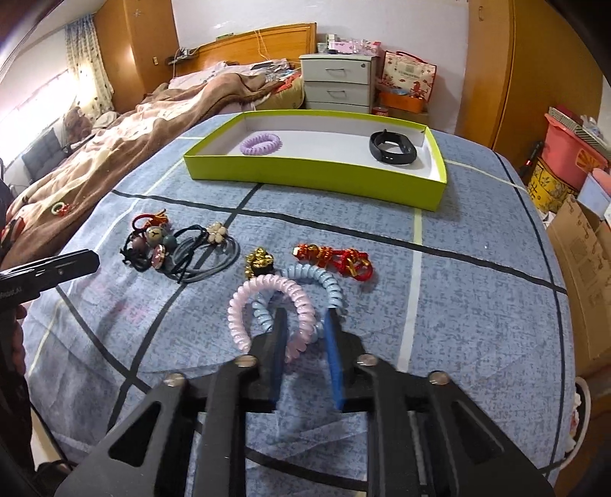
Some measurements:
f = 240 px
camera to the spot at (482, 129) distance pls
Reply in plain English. The spot at (482, 129) sits about 737 millimetres away.
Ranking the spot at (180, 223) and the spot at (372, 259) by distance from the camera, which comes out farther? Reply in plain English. The farther one is the spot at (180, 223).
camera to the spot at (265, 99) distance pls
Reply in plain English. I'd estimate 914 millimetres.
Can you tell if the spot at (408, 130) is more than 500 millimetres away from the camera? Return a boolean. false
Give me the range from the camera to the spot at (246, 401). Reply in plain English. Its depth is about 62 millimetres.
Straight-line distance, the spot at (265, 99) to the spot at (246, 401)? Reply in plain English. It's about 1168 millimetres.
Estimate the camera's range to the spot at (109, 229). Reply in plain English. Maybe 204 millimetres.
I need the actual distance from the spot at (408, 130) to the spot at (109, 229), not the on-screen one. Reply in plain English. Estimated: 393 millimetres.
